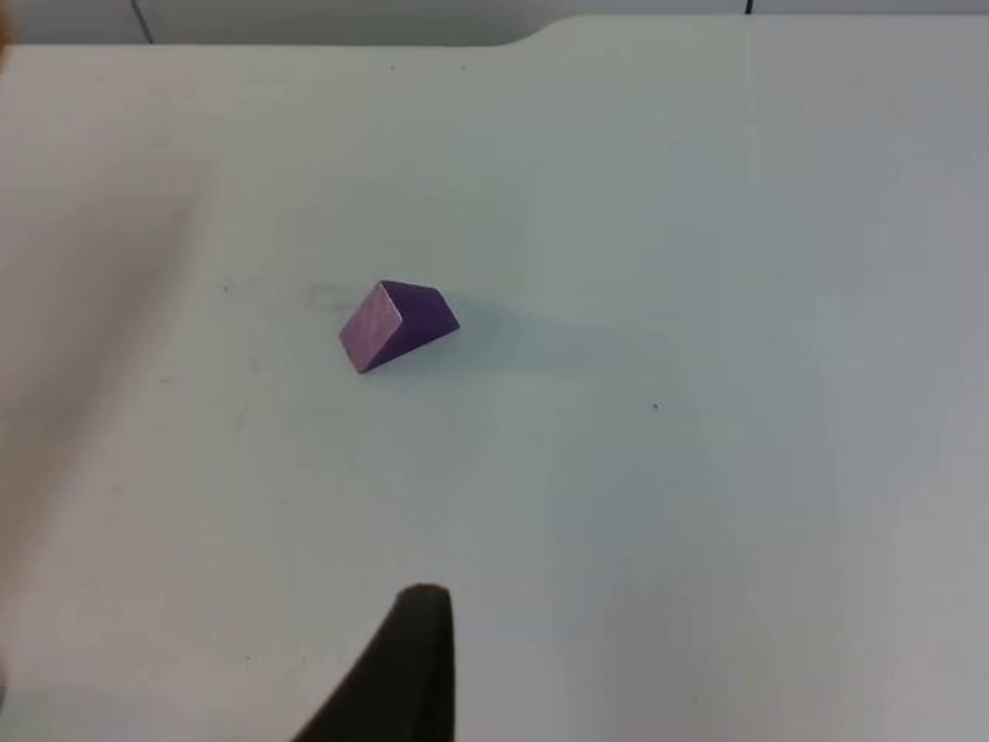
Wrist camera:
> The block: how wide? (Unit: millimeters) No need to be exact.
About 39mm across.
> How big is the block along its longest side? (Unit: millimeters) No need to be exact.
Best guess, 58mm.
